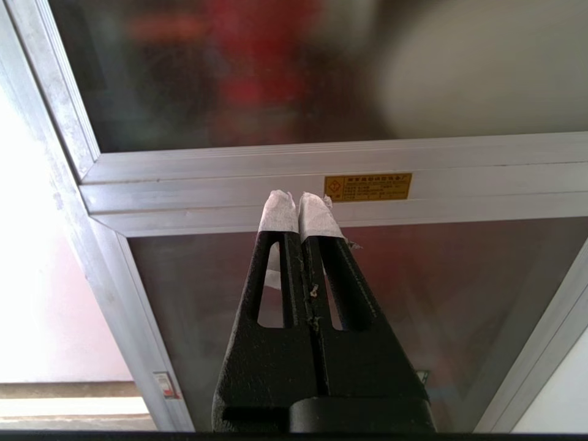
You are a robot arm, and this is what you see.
Prompt: Given the spot at pixel (463,257) and the spot at pixel (528,100), return the one closer to the camera.
Response: the spot at pixel (528,100)

Prompt: Find the distance between the spot at pixel (581,262) and the camera.
Response: 51.8 cm

Prompt: Figure out whether the spot at pixel (508,275) or the spot at pixel (557,32) is nearer the camera.
Response: the spot at pixel (557,32)

Prompt: Need depth of the spot at pixel (174,66) from the camera.
Response: 33.8 cm

Prompt: Length of the straight line joining the spot at pixel (557,32) and the spot at pixel (528,100)?
Response: 5.8 cm

Prompt: Is the spot at pixel (508,147) less than 30 cm from the camera? Return a boolean.
Response: false

